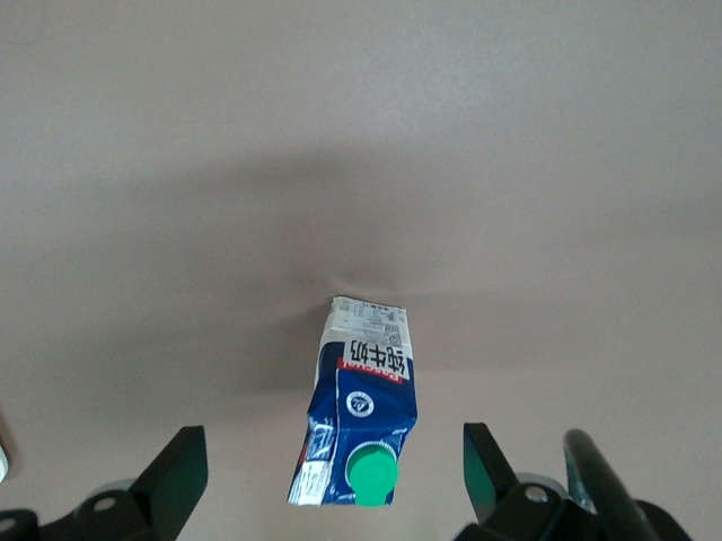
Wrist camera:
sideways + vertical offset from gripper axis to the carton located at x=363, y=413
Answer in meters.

right 0.012 m, down 0.041 m

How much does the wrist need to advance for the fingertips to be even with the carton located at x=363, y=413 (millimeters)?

roughly 106 mm

